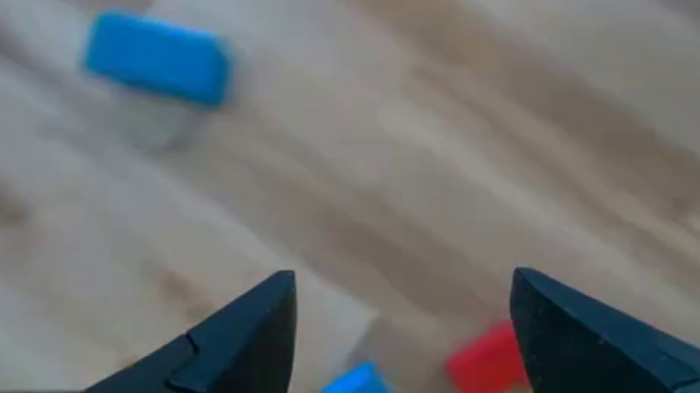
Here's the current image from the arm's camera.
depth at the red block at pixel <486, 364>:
24.7 centimetres
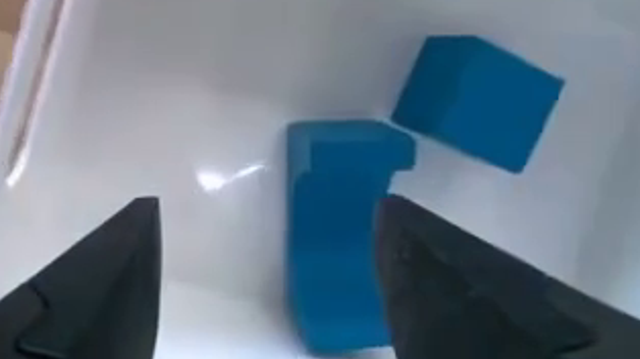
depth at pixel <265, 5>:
19.8 centimetres
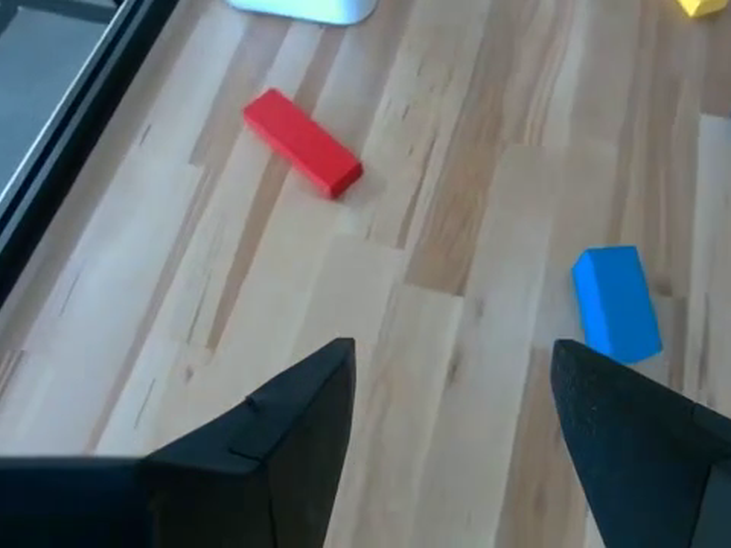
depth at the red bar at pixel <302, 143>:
33.2 centimetres
